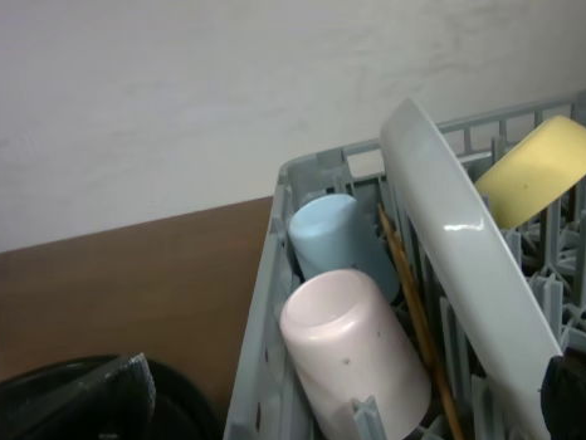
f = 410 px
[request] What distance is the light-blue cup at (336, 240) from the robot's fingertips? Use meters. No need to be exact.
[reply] 0.20m.
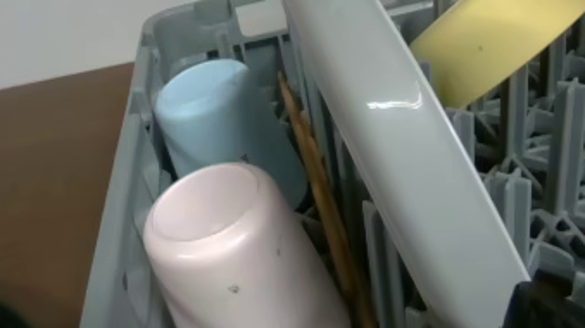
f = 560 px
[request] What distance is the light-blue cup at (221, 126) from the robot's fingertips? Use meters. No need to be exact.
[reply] 0.20m.
